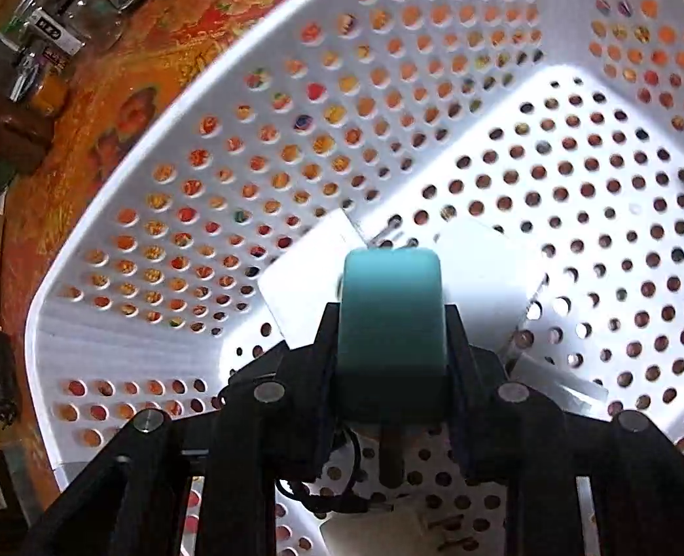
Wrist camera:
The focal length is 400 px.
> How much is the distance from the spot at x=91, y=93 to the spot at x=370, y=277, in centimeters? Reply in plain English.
The spot at x=91, y=93 and the spot at x=370, y=277 are 52.7 centimeters apart.
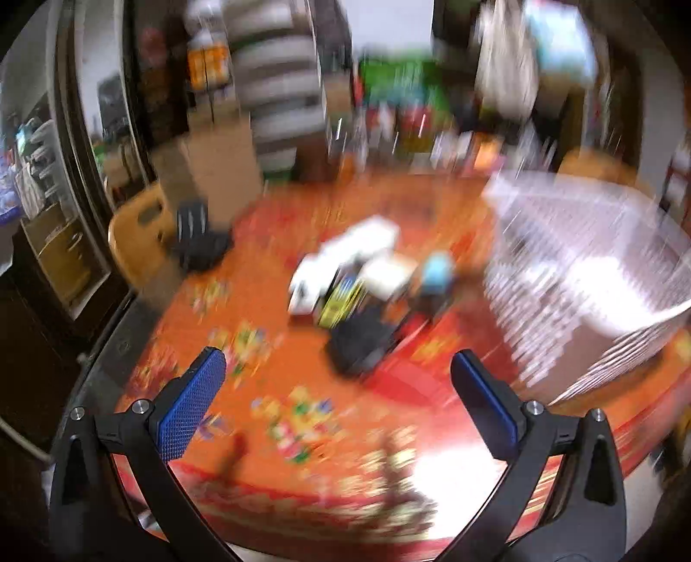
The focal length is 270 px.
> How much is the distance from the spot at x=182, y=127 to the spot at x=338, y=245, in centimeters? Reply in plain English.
The spot at x=182, y=127 and the spot at x=338, y=245 are 111.3 centimeters apart.
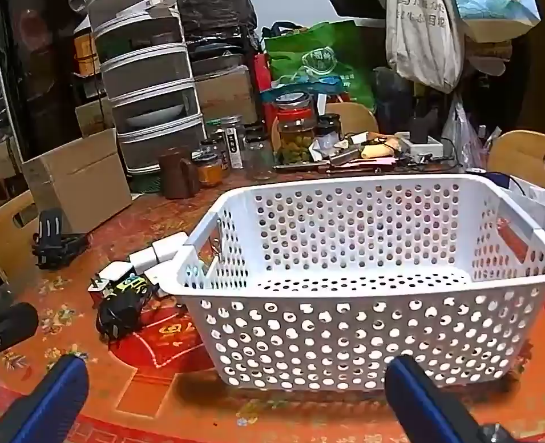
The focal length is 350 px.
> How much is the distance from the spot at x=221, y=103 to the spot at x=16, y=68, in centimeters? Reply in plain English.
The spot at x=221, y=103 and the spot at x=16, y=68 are 79.6 centimeters apart.
